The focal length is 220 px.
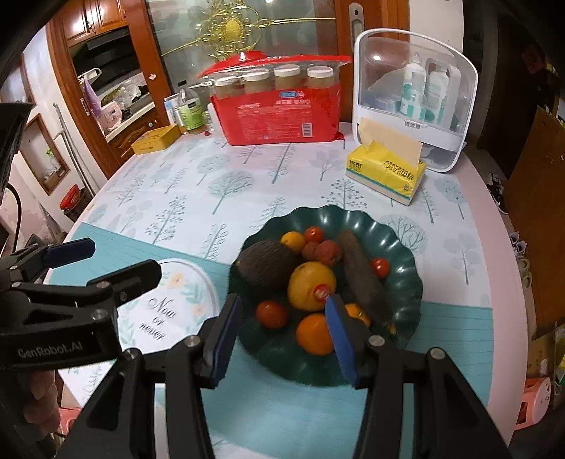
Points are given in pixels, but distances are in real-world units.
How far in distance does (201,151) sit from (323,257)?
47.5 cm

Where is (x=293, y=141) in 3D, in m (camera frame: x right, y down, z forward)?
(0.024, -0.242, 0.473)

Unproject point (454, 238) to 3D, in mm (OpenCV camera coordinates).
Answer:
(286, -7, 278)

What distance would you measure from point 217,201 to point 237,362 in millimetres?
279

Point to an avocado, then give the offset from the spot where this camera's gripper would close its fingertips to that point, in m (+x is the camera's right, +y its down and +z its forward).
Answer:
(265, 263), offset (-0.020, -0.014, 0.101)

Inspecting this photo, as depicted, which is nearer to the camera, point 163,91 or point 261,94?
point 261,94

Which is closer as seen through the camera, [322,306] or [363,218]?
[322,306]

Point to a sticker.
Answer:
(322, 292)

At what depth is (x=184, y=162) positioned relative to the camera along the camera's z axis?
500 millimetres

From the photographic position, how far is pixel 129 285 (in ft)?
0.295

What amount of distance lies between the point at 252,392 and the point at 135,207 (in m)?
0.460

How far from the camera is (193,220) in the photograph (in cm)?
36.5

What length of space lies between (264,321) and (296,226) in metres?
0.144

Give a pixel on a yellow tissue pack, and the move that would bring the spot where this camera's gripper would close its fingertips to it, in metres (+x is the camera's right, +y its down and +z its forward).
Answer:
(385, 173), offset (0.168, -0.152, 0.188)

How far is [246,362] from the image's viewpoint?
221mm

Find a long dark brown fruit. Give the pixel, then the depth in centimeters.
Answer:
(360, 272), 21.6 centimeters

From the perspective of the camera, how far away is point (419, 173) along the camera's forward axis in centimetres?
30.5

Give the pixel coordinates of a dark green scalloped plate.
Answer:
[406,247]

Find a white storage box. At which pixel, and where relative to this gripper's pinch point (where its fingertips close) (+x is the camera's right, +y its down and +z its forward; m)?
(413, 95), offset (0.266, -0.338, 0.176)

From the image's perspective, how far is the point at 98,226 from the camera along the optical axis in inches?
16.15

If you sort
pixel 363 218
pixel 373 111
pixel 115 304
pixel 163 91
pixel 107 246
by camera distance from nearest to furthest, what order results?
pixel 115 304 < pixel 363 218 < pixel 373 111 < pixel 107 246 < pixel 163 91

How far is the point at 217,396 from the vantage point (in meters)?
0.196

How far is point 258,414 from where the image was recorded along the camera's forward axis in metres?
0.182
